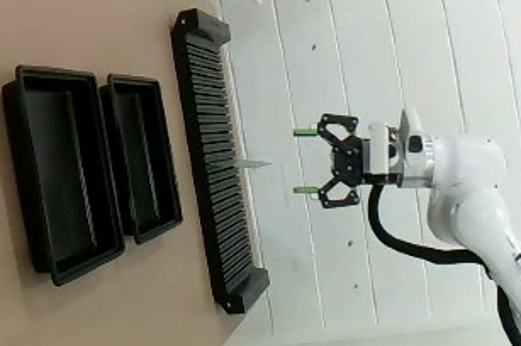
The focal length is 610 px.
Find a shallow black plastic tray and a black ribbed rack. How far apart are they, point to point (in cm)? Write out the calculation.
Shallow black plastic tray: at (53, 106), depth ≈ 57.3 cm
Black ribbed rack: at (238, 280), depth ≈ 101.1 cm
Difference in the image plane ≈ 27.1 cm
Depth difference = 101.1 − 57.3 = 43.8 cm
Total distance = √(difference in the image plane² + depth difference²) = √(27.1² + 43.8²) = 51.5 cm
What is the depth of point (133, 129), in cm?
73.3
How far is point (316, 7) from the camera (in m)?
2.01
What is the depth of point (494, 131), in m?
1.92
